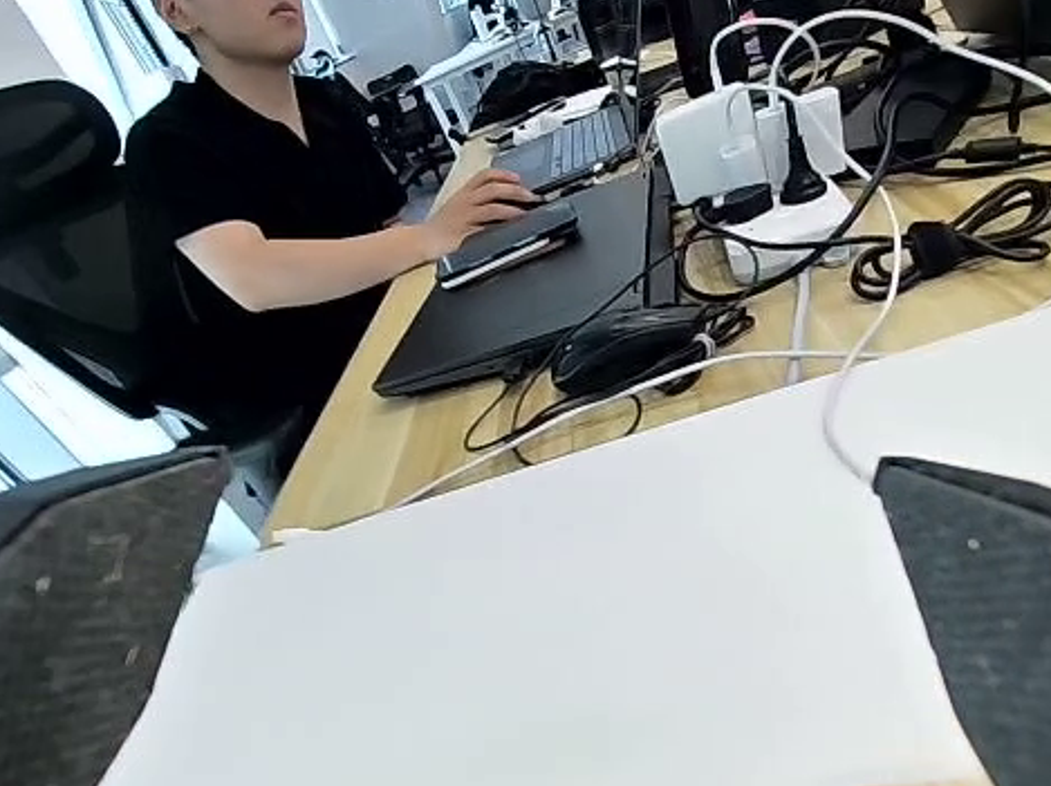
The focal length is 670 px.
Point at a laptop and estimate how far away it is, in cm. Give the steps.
Position in the image: (469, 350)
Endpoints: (393, 354), (671, 225)
Size in the image = sqrt((671 - 393)**2 + (354 - 225)**2) = 306 px
Real size ~ 26.8 cm
Distance from the camera = focal length * real size / size in the image = 670 * 26.8 / 306 = 58.7 cm
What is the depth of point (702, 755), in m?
0.23
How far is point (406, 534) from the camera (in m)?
0.41
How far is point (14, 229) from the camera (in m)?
0.85
